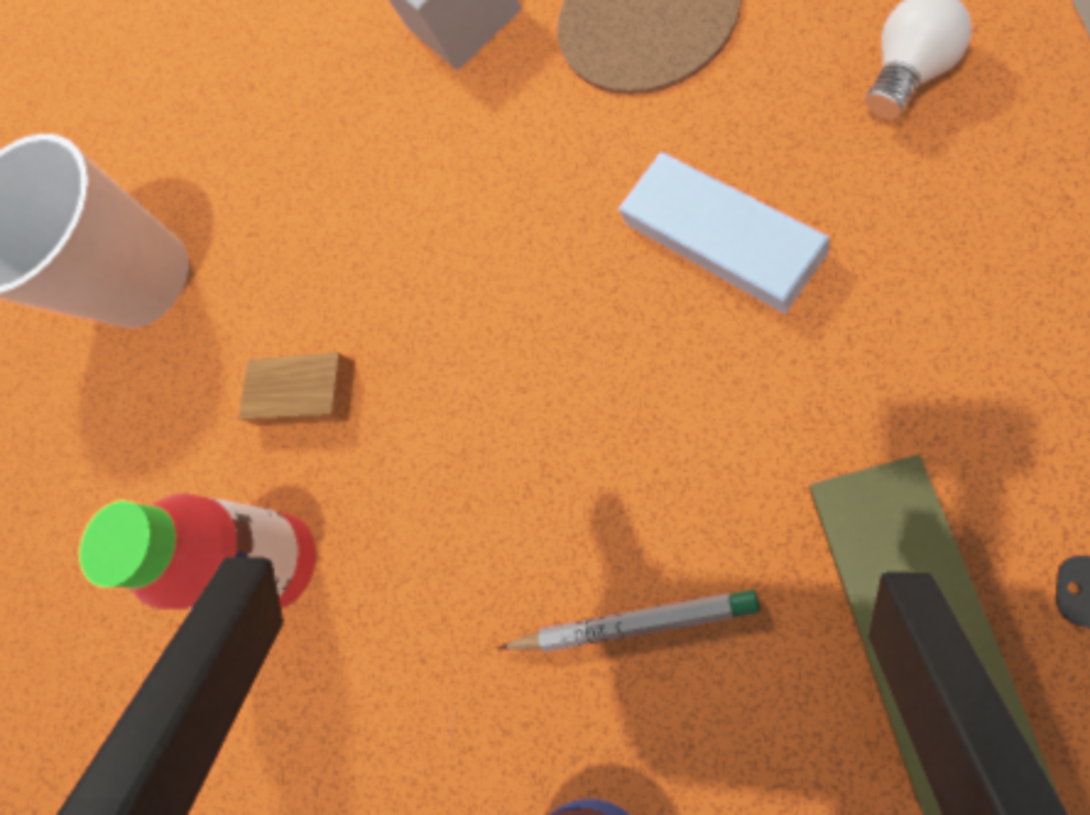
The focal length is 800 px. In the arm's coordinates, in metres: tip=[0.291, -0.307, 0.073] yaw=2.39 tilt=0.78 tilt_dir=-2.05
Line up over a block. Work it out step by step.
Block: at (905, 539)
Going straight down, the gripper lands at: (696, 608)
Offset right in the picture ≈ 0.074 m
Offset up in the picture ≈ 0.023 m
Picture right, in the arm's axes = (cos(yaw), sin(yaw)) = (cos(2.39), sin(2.39)) = (-0.731, 0.683)
Picture up, in the arm's axes = (-sin(yaw), cos(yaw)) = (-0.683, -0.731)
Move = offset right × picture right + offset up × picture up = 0.074 × (-0.731, 0.683) + 0.023 × (-0.683, -0.731) = (-0.070, 0.034) m
Goal = tip + move = (0.291, -0.307) + (-0.070, 0.034) = (0.221, -0.273) m
Distance to move = √((-0.070)² + 0.034²) = 0.078 m
Lined up before moving (within 0.02 m)? 0.078 ≥ 0.02, so no
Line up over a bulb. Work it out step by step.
Bulb: at (917, 47)
Going straight down, the gripper lands at: (696, 608)
Offset right in the picture ≈ 0.099 m
Offset up in the picture ≈ 0.220 m
Picture right, in the arm's axes = (cos(yaw), sin(yaw)) = (cos(2.39), sin(2.39)) = (-0.731, 0.683)
Picture up, in the arm's axes = (-sin(yaw), cos(yaw)) = (-0.683, -0.731)
Move = offset right × picture right + offset up × picture up = 0.099 × (-0.731, 0.683) + 0.220 × (-0.683, -0.731) = (-0.223, -0.093) m
Goal = tip + move = (0.291, -0.307) + (-0.223, -0.093) = (0.068, -0.400) m
Distance to move = √((-0.223)² + (-0.093)²) = 0.242 m
Lined up before moving (within 0.02 m)? 0.242 ≥ 0.02, so no
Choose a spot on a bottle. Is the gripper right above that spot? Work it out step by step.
Bottle: at (192, 547)
Going straight down, the gripper lands at: (696, 608)
Offset right in the picture ≈ -0.178 m
Offset up in the picture ≈ 0.017 m
Picture right, in the arm's axes = (cos(yaw), sin(yaw)) = (cos(2.39), sin(2.39)) = (-0.731, 0.683)
Picture up, in the arm's axes = (-sin(yaw), cos(yaw)) = (-0.683, -0.731)
Move = offset right × picture right + offset up × picture up = -0.178 × (-0.731, 0.683) + 0.017 × (-0.683, -0.731) = (0.119, -0.134) m
Goal = tip + move = (0.291, -0.307) + (0.119, -0.134) = (0.410, -0.441) m
Distance to move = √(0.119² + (-0.134)²) = 0.179 m
Lined up (within 0.02 m)? 0.179 ≥ 0.02, so no
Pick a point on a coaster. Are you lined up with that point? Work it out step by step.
Coaster: at (647, 15)
Going straight down, the gripper lands at: (696, 608)
Offset right in the picture ≈ -0.016 m
Offset up in the picture ≈ 0.284 m
Picture right, in the arm's axes = (cos(yaw), sin(yaw)) = (cos(2.39), sin(2.39)) = (-0.731, 0.683)
Picture up, in the arm's axes = (-sin(yaw), cos(yaw)) = (-0.683, -0.731)
Move = offset right × picture right + offset up × picture up = -0.016 × (-0.731, 0.683) + 0.284 × (-0.683, -0.731) = (-0.182, -0.219) m
Goal = tip + move = (0.291, -0.307) + (-0.182, -0.219) = (0.109, -0.526) m
Distance to move = √((-0.182)² + (-0.219)²) = 0.285 m
Lined up (within 0.02 m)? 0.285 ≥ 0.02, so no
